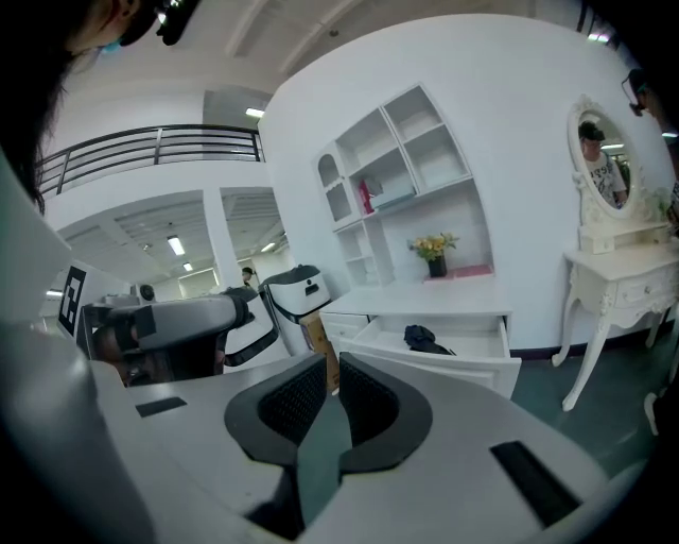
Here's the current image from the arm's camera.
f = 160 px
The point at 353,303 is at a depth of 0.984 meters.
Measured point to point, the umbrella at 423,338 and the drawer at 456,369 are 0.203 meters apart.
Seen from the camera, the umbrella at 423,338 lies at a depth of 0.528 meters.
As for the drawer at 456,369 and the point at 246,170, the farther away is the point at 246,170.
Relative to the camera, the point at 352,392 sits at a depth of 0.086 meters.
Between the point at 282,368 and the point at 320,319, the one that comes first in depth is the point at 282,368.
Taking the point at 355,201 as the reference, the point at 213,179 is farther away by 0.479 meters.
